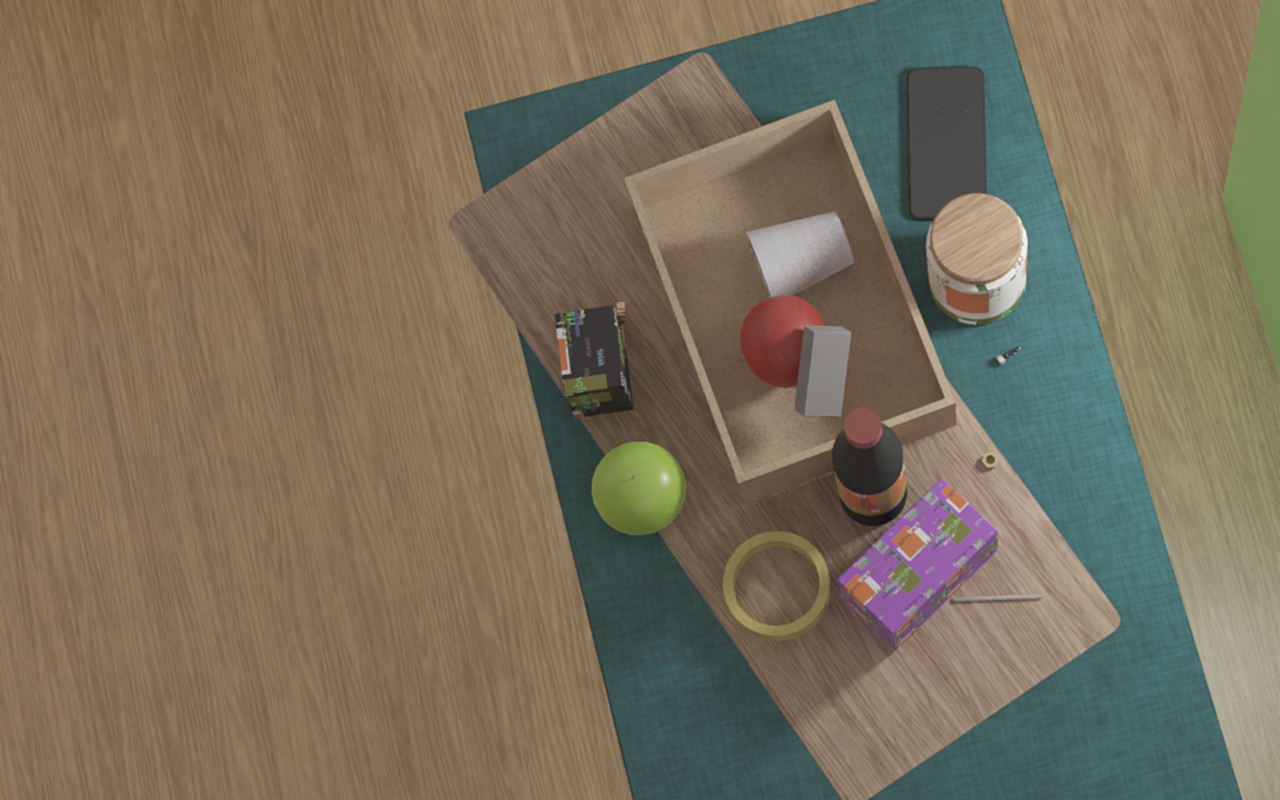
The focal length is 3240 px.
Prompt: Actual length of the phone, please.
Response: around 0.13 meters

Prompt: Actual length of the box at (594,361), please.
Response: around 0.10 meters

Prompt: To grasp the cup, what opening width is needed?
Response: around 0.08 meters

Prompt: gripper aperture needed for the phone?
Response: around 0.07 meters

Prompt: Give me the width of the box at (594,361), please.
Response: around 0.06 meters

